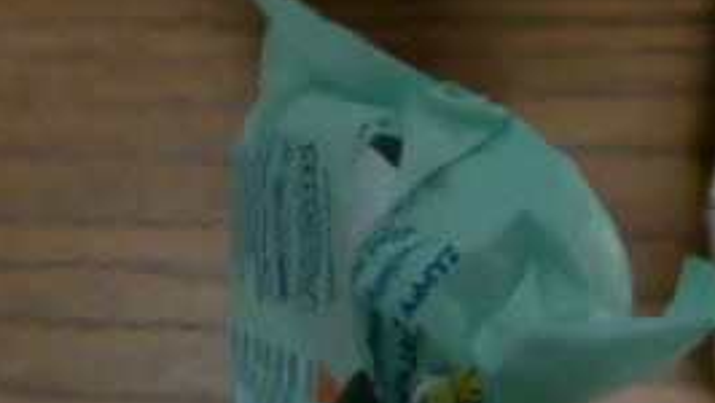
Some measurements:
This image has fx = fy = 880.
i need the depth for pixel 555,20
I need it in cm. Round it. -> 17 cm
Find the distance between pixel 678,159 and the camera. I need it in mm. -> 174 mm
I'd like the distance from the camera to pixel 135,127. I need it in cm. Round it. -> 18 cm
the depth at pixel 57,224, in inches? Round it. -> 7 in
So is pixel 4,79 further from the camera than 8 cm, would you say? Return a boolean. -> True
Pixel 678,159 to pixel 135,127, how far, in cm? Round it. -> 11 cm
